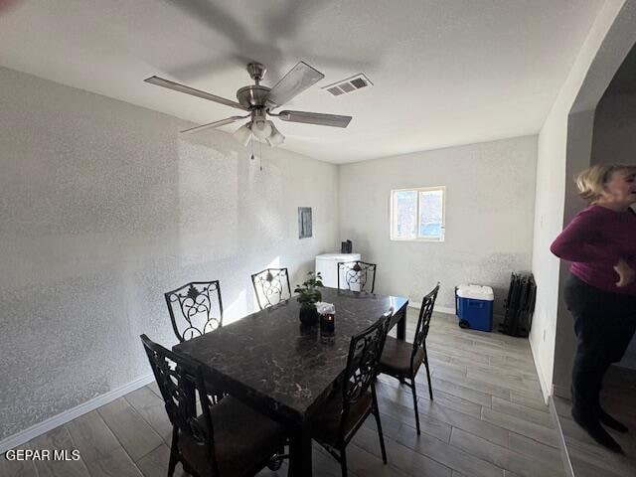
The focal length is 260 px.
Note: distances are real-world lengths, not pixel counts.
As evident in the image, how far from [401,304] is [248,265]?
6.51 feet

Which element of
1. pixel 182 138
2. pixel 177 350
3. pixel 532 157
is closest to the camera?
pixel 177 350

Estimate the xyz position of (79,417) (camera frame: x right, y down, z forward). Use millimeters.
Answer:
(-1865, 1400, 2016)

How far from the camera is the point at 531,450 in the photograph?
165 cm

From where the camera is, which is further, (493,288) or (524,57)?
(493,288)

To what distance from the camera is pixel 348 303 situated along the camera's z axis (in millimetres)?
2299

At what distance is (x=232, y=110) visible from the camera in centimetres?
242

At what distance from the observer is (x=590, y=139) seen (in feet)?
5.66

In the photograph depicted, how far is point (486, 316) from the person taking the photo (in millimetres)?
3348

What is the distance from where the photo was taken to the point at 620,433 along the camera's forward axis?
1.60m

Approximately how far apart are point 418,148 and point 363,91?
2150mm

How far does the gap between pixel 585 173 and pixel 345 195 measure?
3.58m

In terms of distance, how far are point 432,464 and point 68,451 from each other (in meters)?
2.38

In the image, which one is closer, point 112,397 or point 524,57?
point 524,57

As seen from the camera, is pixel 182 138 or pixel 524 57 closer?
pixel 524 57

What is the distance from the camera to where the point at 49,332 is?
189 centimetres

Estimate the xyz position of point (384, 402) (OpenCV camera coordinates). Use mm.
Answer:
(546, 1358, 2133)

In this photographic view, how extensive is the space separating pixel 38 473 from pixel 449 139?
4810 mm

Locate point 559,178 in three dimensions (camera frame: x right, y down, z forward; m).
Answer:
(1.82, -0.45, 1.95)

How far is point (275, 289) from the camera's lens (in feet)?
12.1

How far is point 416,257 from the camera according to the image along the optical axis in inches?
167

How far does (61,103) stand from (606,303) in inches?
151

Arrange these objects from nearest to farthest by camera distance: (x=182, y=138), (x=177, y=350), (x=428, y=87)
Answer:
(x=177, y=350) → (x=428, y=87) → (x=182, y=138)
